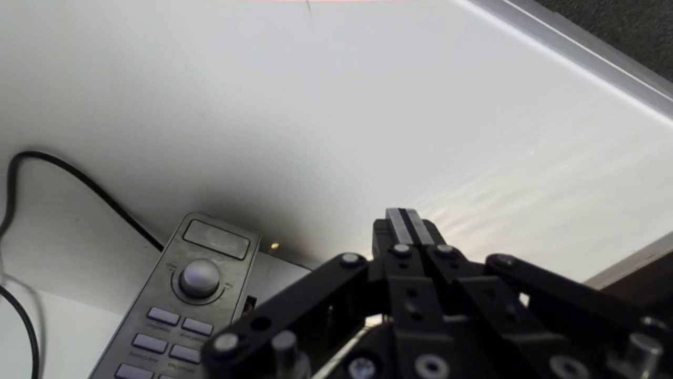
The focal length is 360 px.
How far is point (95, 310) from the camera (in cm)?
54.3
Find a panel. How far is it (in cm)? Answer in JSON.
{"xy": [157, 294], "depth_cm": 29.0}
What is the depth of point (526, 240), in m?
0.368
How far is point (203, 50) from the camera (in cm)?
27.1
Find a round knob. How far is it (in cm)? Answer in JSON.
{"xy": [200, 278], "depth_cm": 30.2}
